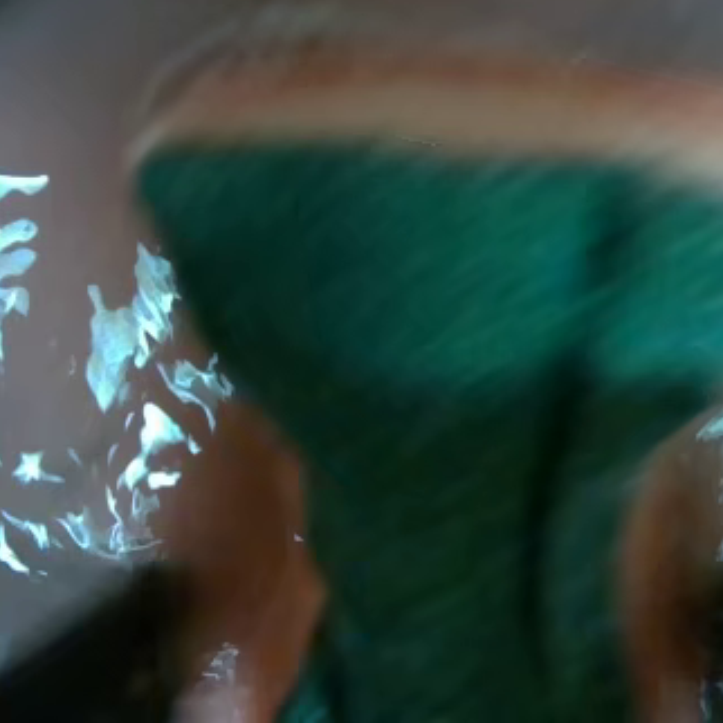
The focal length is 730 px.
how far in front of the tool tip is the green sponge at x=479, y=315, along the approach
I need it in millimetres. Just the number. 5
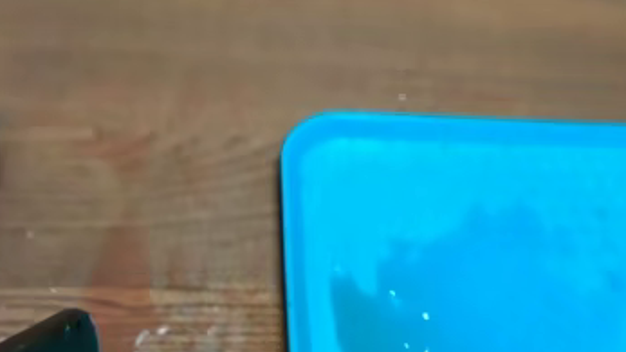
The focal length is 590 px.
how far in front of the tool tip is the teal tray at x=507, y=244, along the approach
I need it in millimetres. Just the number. 267
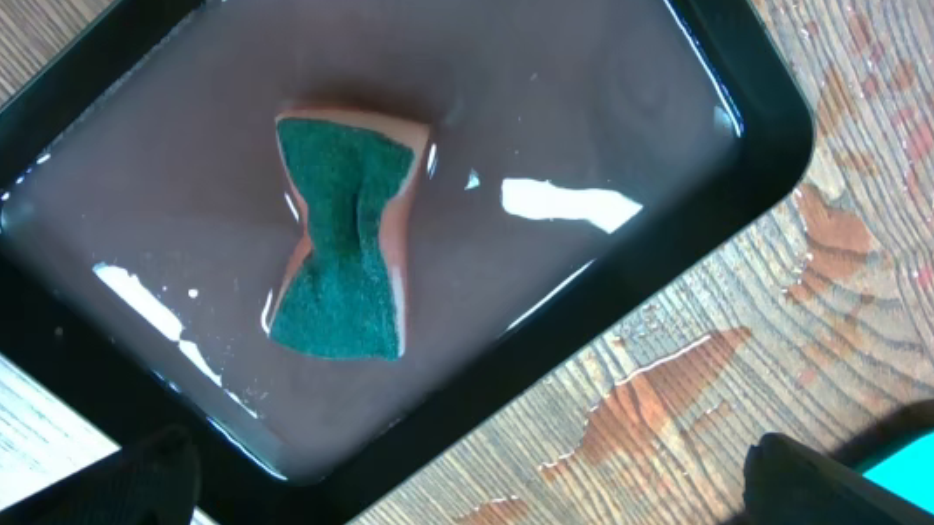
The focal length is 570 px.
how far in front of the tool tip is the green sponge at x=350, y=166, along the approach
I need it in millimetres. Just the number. 125
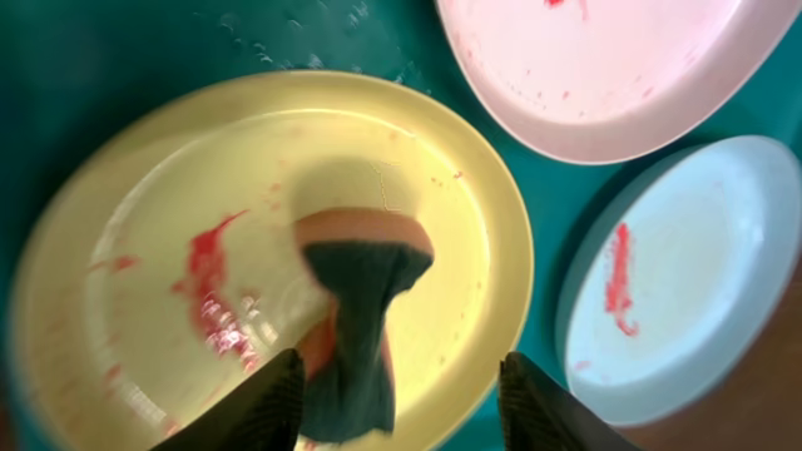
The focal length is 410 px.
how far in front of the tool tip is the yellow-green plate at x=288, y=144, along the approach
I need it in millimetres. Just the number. 77
